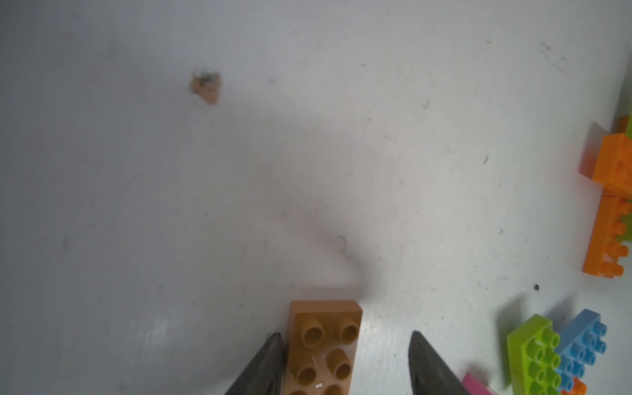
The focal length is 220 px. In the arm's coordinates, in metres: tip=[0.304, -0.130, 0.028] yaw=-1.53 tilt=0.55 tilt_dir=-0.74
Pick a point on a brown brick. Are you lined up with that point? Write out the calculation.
Brown brick: at (325, 345)
Spot straight below the gripper: (332, 334)
Offset right in the picture ≈ -0.005 m
Offset up in the picture ≈ -0.001 m
Picture right, in the arm's axes = (cos(yaw), sin(yaw)) = (cos(-1.53), sin(-1.53)) = (0.041, -0.999)
Picture up, in the arm's axes = (-sin(yaw), cos(yaw)) = (0.999, 0.041)
Move = offset right * picture right + offset up * picture up = -0.005 * (0.041, -0.999) + (-0.001) * (0.999, 0.041) = (-0.001, 0.005) m
Goal = tip + move = (0.304, -0.130) + (-0.001, 0.005) = (0.303, -0.125) m
Distance to move = sqrt((-0.001)^2 + 0.005^2) = 0.005 m
Lined up (within 0.02 m)? 0.005 < 0.02, so yes
